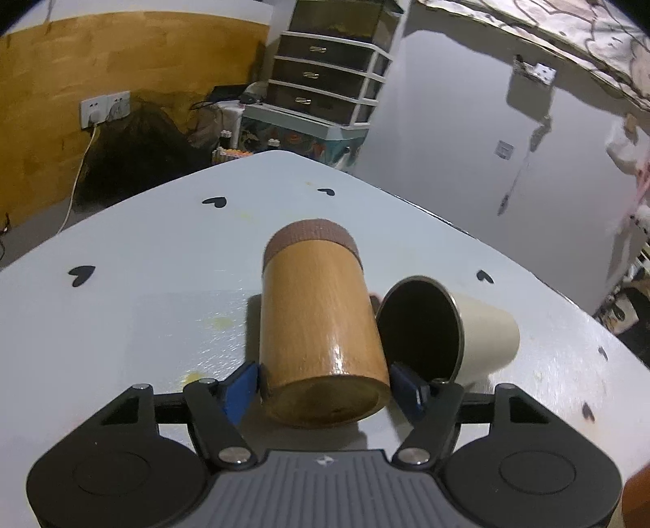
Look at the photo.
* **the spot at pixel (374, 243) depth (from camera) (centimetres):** 34.9
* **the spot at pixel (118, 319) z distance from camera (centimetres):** 19.3
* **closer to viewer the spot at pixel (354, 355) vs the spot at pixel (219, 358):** spot at pixel (354, 355)
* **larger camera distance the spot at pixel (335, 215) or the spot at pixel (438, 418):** spot at pixel (335, 215)
